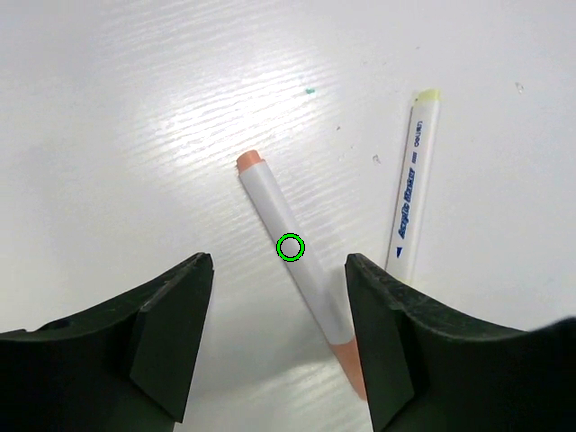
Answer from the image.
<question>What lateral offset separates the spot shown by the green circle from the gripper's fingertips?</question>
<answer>0.6 cm to the right</answer>
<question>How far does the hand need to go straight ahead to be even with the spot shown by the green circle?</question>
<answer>0.8 cm</answer>
